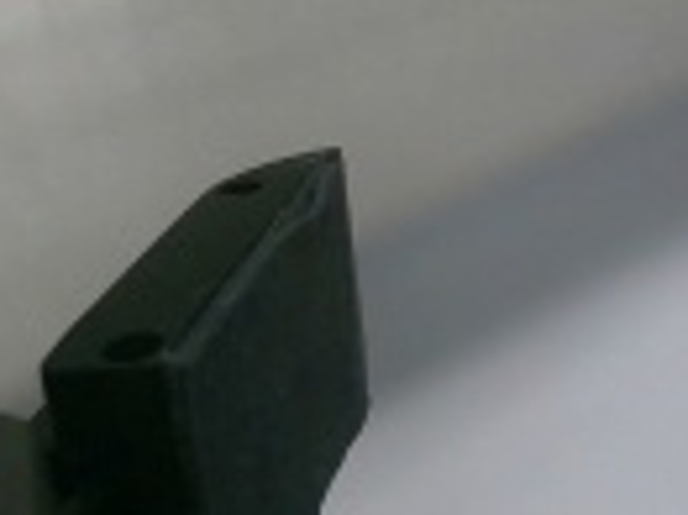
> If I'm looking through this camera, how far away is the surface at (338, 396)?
about 0.104 m
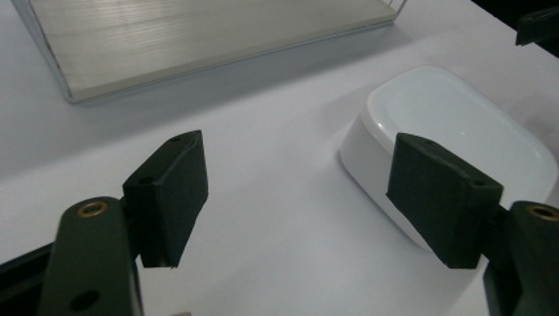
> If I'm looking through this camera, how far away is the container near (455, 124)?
about 0.210 m
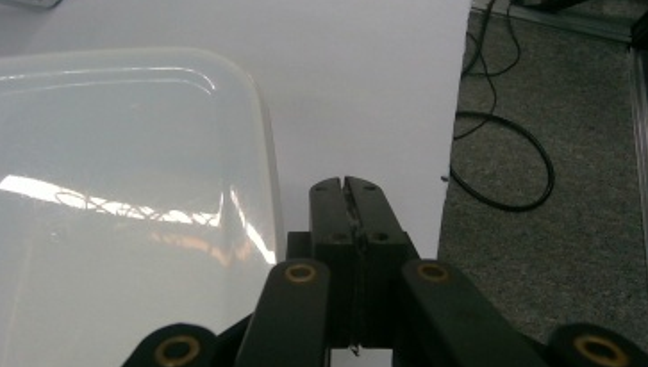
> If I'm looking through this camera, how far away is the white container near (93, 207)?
about 0.169 m
